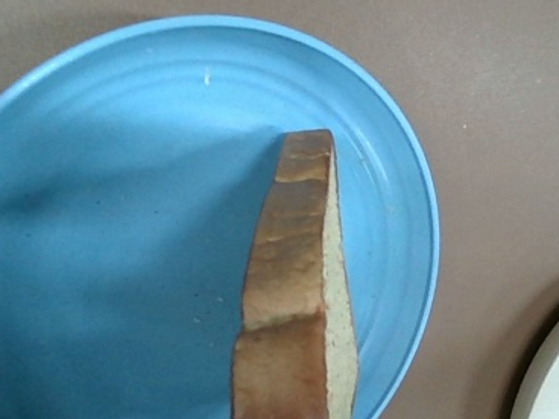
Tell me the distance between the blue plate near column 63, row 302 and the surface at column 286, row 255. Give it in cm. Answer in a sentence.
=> I get 10.2 cm.
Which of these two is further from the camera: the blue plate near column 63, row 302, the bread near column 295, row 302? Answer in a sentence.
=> The blue plate is deeper.
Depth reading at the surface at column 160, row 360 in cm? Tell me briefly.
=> Somewhere near 22.7 cm.
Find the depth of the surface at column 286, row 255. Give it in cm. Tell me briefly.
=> Somewhere near 13.9 cm.
